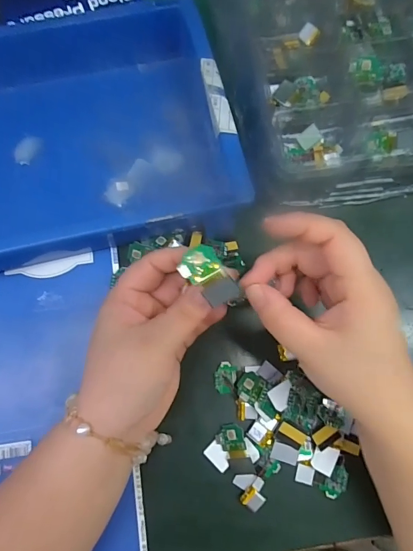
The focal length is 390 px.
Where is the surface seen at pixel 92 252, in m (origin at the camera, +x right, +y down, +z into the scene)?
(-0.101, -0.020, 0.340)

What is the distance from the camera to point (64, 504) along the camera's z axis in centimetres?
23.2

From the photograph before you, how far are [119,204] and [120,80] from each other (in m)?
0.137

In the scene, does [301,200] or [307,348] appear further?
[301,200]

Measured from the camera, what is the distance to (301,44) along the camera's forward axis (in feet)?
1.155

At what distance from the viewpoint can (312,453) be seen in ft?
1.004

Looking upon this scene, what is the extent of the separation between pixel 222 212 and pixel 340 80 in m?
0.155

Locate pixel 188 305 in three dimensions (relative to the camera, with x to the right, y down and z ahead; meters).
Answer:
(-0.012, 0.019, 0.243)

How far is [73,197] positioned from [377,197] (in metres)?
0.279

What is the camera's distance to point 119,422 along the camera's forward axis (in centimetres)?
23.5

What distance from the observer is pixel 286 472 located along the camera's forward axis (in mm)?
312

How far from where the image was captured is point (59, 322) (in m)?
0.329

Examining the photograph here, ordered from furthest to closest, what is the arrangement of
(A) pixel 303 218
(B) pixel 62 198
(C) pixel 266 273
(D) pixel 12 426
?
(B) pixel 62 198
(D) pixel 12 426
(C) pixel 266 273
(A) pixel 303 218

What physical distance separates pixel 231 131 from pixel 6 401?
288 mm

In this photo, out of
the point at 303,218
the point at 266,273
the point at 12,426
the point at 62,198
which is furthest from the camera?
the point at 62,198

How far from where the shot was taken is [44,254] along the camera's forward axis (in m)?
0.340

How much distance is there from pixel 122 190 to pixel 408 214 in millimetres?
281

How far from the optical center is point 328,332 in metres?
0.223

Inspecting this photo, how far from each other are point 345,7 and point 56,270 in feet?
1.177

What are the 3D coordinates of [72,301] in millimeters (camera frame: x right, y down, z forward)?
(-115, 22, 332)

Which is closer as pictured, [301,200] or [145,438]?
[145,438]

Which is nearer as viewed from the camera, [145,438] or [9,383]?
[145,438]

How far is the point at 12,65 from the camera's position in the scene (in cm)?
35.5
